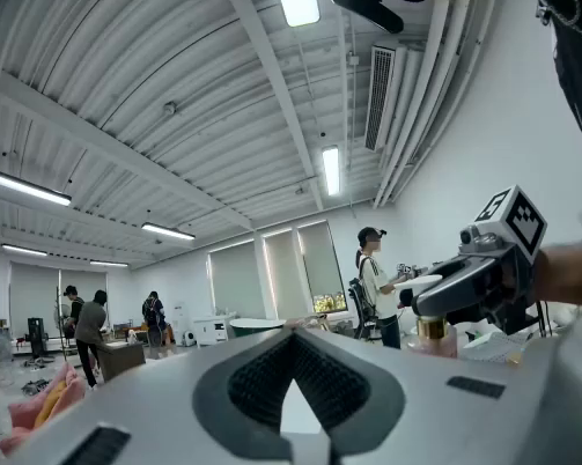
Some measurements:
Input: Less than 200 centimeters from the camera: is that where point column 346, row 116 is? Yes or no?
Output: yes
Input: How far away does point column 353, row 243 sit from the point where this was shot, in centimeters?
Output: 378.1 centimeters
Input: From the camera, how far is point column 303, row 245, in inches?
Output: 164.2 inches
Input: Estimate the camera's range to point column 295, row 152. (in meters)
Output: 2.260 meters
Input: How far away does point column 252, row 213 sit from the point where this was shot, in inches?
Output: 151.5 inches
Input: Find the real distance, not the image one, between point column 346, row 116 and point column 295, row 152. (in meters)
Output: 0.881 meters
